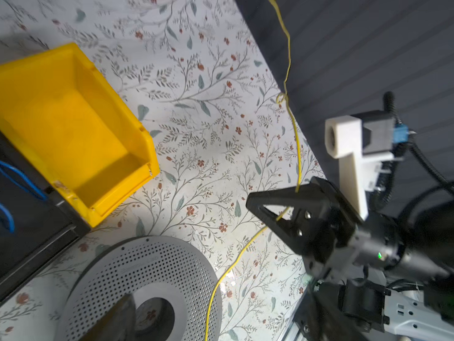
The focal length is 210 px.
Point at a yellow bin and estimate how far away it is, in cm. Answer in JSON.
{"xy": [47, 98], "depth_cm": 28.3}
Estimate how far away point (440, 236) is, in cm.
17.4
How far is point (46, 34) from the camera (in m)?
0.308
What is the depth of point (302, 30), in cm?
53.6
